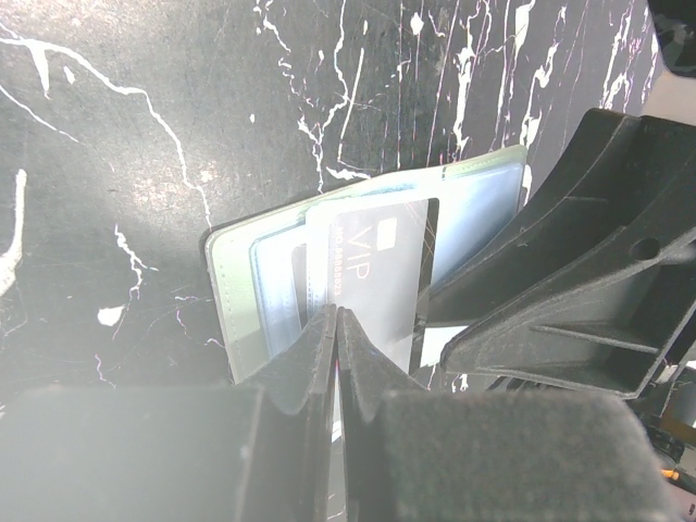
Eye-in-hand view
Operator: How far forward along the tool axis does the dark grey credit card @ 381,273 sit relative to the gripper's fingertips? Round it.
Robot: 2 cm
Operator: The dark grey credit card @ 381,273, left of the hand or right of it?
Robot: right
